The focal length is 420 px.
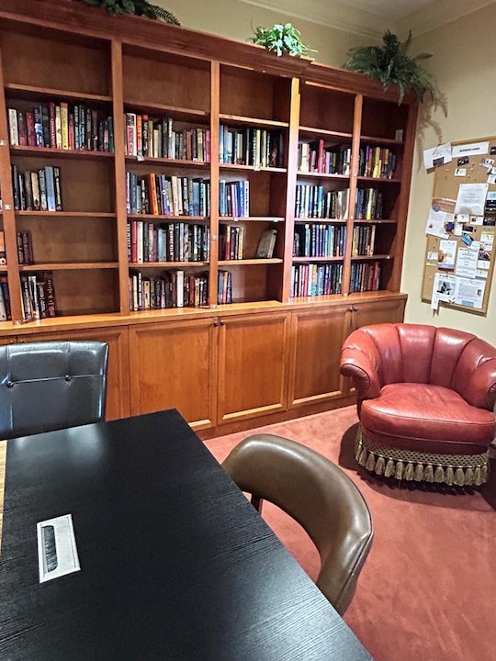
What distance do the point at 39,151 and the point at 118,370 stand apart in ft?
4.12

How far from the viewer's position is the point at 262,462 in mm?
1186

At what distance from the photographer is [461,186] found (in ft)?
9.36

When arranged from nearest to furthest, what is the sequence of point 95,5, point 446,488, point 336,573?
point 336,573 → point 95,5 → point 446,488

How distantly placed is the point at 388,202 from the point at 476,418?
6.23 feet

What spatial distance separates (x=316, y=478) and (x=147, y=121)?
7.12 ft

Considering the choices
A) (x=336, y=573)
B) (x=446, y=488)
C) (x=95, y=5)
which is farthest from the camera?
(x=446, y=488)

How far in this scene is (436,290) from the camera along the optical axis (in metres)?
3.13

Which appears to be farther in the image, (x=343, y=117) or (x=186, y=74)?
(x=343, y=117)

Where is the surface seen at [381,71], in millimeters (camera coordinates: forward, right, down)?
(2798, 935, -1817)

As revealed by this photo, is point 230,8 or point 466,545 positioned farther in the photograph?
point 230,8

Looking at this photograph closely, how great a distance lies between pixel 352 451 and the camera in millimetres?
2736

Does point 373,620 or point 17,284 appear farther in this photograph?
point 17,284

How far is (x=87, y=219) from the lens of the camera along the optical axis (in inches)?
97.6

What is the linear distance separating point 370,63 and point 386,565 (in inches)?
119

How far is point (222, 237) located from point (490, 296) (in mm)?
1839

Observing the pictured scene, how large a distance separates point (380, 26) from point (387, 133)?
0.79m

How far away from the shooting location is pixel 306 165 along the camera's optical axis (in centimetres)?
287

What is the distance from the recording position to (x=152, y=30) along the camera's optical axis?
2.12m

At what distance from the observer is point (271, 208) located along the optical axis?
9.84ft

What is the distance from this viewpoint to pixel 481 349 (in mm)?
2493

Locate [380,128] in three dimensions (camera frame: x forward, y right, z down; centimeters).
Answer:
(334, 110, -167)

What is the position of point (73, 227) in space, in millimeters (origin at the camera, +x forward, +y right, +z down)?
(2464, -1044, -623)
